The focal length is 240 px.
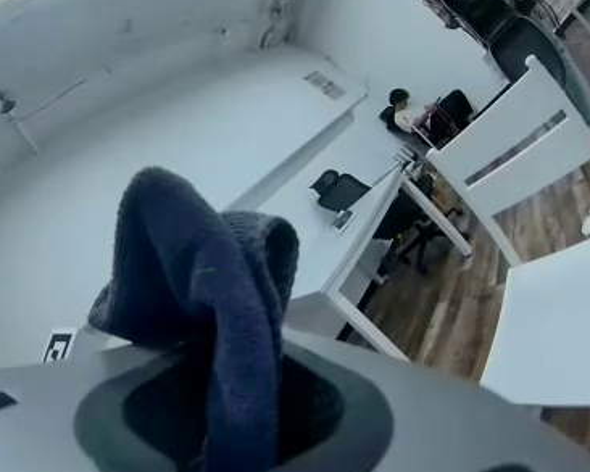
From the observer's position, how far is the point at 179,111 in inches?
79.94

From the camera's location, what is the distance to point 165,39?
1.787 meters

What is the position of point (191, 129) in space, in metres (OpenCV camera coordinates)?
(-0.952, -1.000, 2.012)

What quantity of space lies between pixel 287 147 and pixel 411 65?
7.309 feet

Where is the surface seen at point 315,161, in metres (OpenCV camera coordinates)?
(0.229, -0.787, 2.563)

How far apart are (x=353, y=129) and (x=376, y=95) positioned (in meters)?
0.991

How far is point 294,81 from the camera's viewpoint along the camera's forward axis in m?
2.872

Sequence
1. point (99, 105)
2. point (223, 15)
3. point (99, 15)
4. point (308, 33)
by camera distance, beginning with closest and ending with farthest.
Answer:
point (99, 15)
point (99, 105)
point (223, 15)
point (308, 33)

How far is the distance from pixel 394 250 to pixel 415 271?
0.573 metres

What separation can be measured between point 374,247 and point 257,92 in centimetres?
215.8

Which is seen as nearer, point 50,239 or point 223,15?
point 50,239

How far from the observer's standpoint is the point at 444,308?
137.2cm

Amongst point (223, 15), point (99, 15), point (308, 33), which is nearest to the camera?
point (99, 15)

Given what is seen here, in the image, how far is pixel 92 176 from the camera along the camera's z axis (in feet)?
4.925

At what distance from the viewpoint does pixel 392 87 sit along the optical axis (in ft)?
10.403

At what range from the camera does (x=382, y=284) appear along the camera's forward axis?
7.480 ft

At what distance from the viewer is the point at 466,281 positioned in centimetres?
135.6

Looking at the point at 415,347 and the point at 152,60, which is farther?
the point at 152,60

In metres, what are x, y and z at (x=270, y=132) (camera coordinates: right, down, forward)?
(-0.233, -1.055, 2.358)

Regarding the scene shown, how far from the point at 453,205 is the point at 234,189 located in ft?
6.450

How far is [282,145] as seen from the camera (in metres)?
2.352

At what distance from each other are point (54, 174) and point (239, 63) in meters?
2.528
